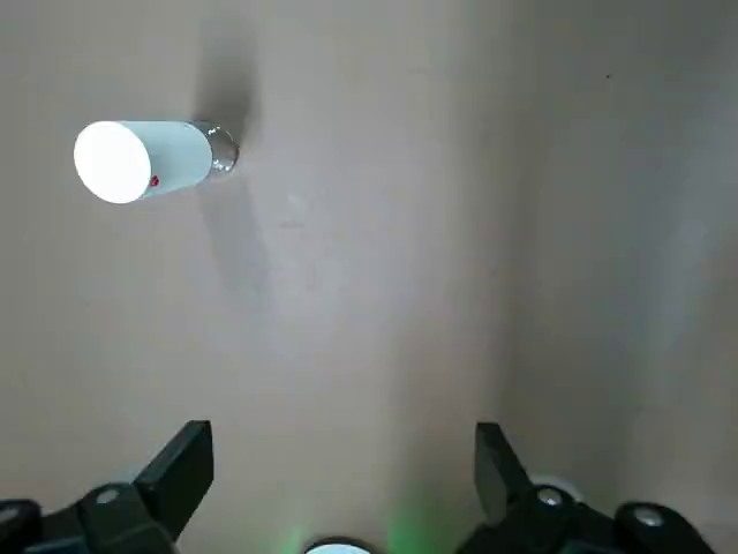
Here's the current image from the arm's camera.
Q: I'd like the distance from the camera to the surface at (234, 410).
A: about 609 mm
Q: I'd like the distance from the camera to the pot at (149, 161).
A: about 329 mm
Q: I'd like the distance from the camera to the surface at (242, 152).
A: about 497 mm
Q: I'd like the distance from the camera to the surface at (539, 368).
A: about 553 mm
Q: I'd like the distance from the camera to the surface at (710, 530).
A: about 612 mm
Q: I'd like the distance from the camera to the surface at (473, 34).
A: about 440 mm
